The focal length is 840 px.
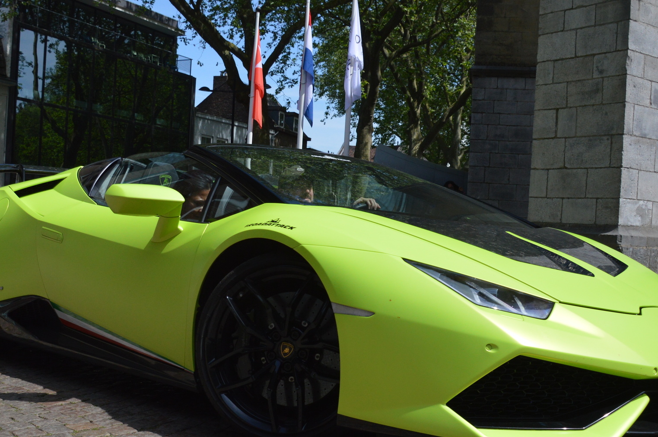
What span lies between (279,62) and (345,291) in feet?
90.3

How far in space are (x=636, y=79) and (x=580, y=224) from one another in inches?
60.8

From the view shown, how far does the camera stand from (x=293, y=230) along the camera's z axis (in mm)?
3240

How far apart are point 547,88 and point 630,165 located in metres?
1.35

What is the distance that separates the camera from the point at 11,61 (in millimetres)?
27994

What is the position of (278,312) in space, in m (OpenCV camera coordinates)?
(-0.20, 0.37, 3.26)

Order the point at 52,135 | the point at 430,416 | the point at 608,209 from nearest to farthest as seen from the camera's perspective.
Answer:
1. the point at 430,416
2. the point at 608,209
3. the point at 52,135

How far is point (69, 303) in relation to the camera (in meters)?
4.16

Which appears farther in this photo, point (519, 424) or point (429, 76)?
point (429, 76)

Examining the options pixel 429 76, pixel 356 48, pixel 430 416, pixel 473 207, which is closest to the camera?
pixel 430 416

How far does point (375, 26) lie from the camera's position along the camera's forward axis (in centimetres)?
2290

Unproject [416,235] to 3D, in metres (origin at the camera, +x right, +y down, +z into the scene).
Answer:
(0.33, 0.07, 3.19)

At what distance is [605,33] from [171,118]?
29.0 metres

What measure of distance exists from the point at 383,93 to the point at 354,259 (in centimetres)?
3967

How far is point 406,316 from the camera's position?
2.89m

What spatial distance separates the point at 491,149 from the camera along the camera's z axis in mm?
16558

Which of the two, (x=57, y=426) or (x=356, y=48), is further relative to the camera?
(x=356, y=48)

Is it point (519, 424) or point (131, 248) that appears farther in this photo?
point (131, 248)

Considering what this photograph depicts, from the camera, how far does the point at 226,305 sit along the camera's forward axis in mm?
3348

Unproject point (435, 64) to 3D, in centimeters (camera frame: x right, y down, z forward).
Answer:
(402, -586, 3264)

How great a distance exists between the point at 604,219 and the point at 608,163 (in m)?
0.57

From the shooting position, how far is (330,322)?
3127 mm

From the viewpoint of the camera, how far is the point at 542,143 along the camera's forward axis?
9.46 metres
